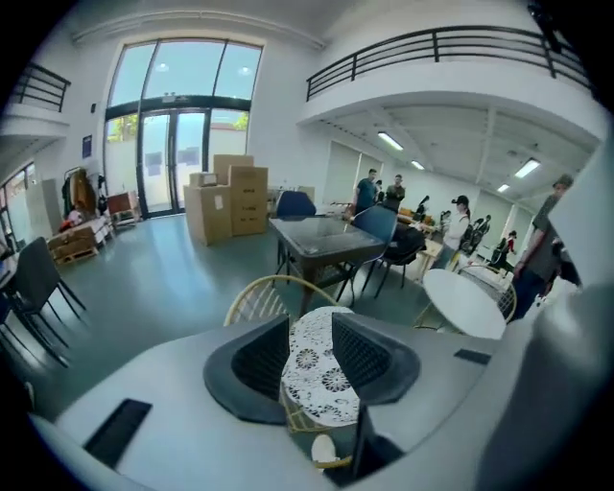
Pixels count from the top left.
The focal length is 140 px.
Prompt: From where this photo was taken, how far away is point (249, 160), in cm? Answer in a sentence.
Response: The camera is separated from point (249, 160) by 237.3 centimeters.

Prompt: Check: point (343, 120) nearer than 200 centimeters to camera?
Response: no

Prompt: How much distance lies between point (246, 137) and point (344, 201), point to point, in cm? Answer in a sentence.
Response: The Euclidean distance from point (246, 137) to point (344, 201) measures 393.1 centimeters.

